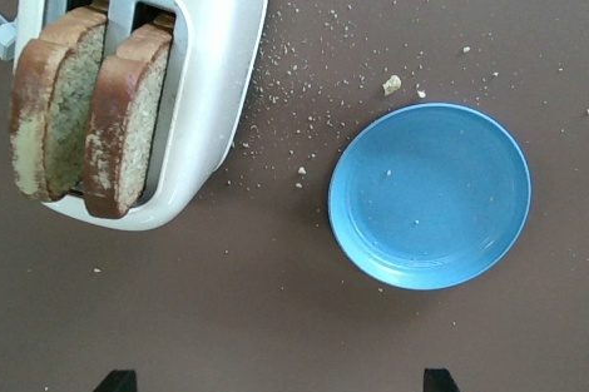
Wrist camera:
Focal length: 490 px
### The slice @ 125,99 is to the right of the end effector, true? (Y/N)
N

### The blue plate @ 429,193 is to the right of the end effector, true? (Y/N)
Y

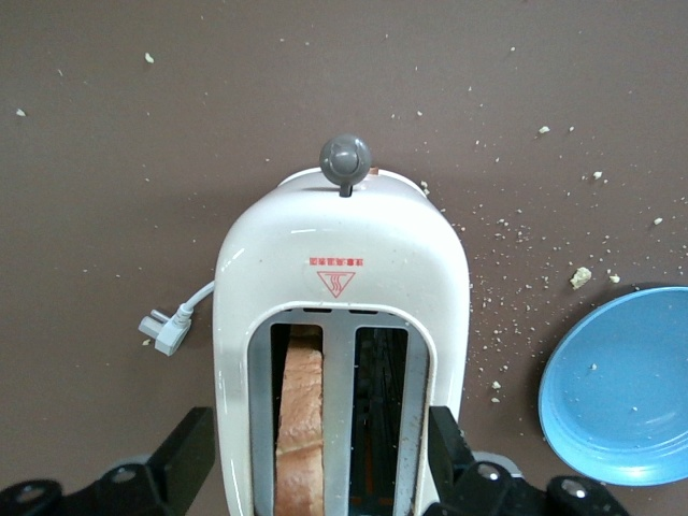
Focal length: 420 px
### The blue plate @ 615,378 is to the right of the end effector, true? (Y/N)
Y

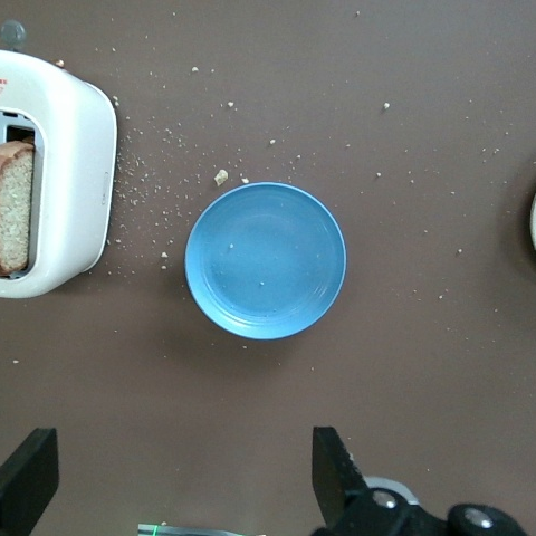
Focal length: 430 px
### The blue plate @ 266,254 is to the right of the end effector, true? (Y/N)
Y

